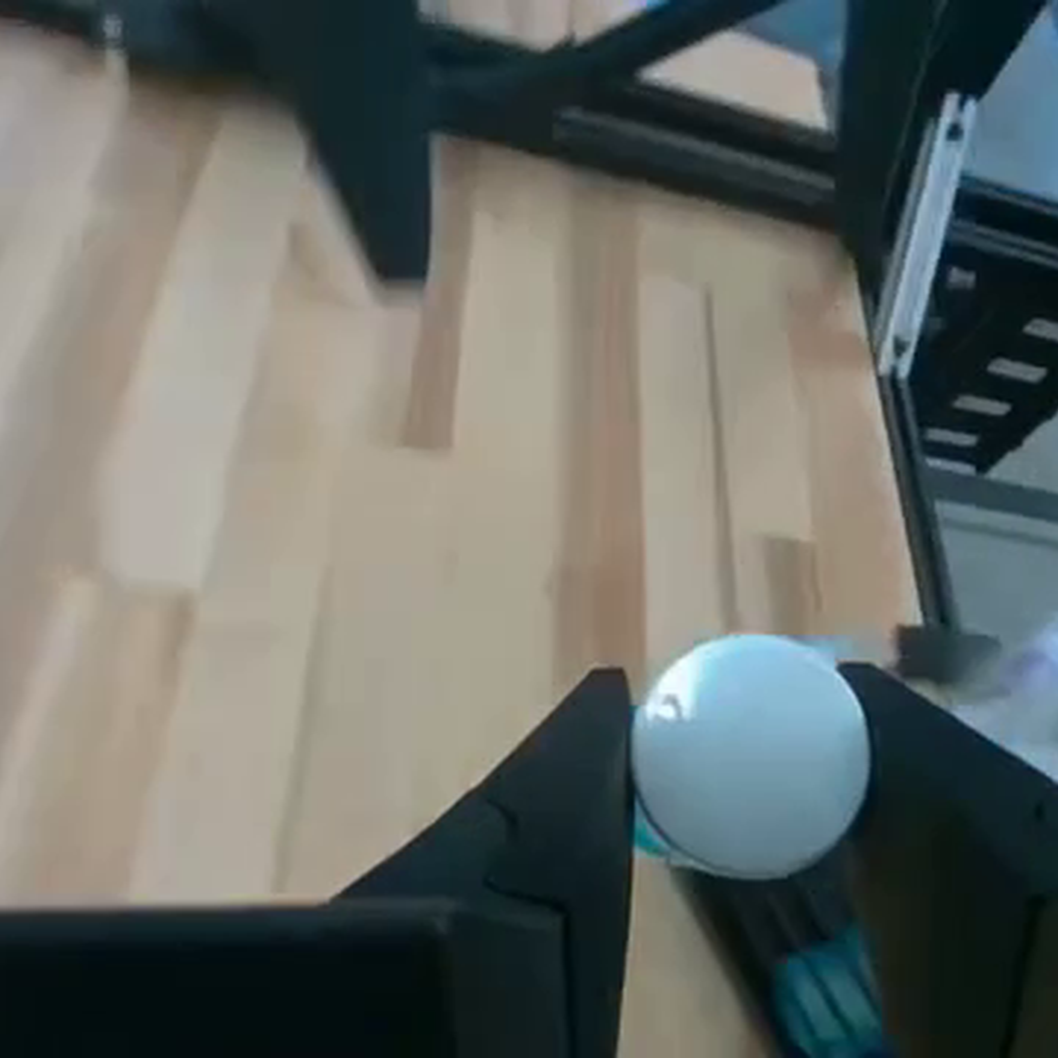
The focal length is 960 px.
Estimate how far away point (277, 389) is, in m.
0.411
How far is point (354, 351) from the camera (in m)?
0.434
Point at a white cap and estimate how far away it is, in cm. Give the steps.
Pixel: (747, 718)
Endpoints: (750, 636), (750, 877)
Size in the image = 877 - 636 = 241 px
Actual size ≈ 2.2 cm
Depth = focal length · actual size / size in the image = 960 · 2.2 / 241 = 8.8 cm
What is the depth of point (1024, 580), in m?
1.667
